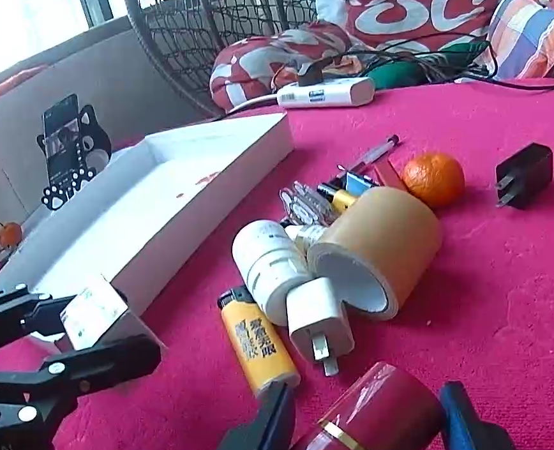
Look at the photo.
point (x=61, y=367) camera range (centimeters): 13
